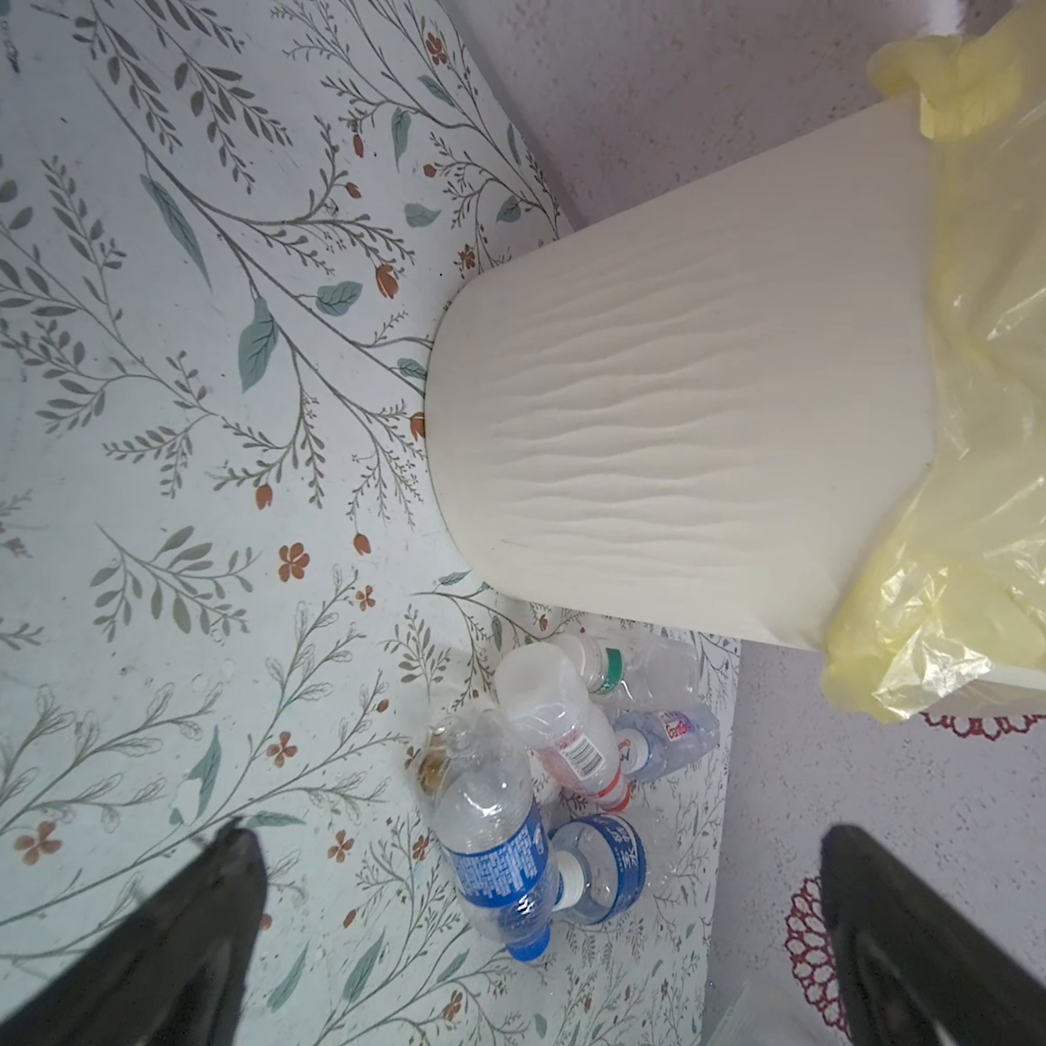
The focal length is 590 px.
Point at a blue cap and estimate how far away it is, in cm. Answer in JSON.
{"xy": [532, 949], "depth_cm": 36.8}
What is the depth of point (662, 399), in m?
0.249
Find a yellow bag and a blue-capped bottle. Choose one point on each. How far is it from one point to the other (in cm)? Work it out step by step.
Yellow bag: pixel (1018, 565), depth ≈ 18.8 cm
Blue-capped bottle: pixel (473, 762), depth ≈ 31.3 cm
Gap across the image ≈ 21.8 cm
Depth gap = 31.3 - 18.8 = 12.5 cm
Distance = √(gap across the image² + depth gap²) = √(21.8² + 12.5²) = 25.1 cm
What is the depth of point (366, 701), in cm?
31.0
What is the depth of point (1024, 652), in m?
0.214
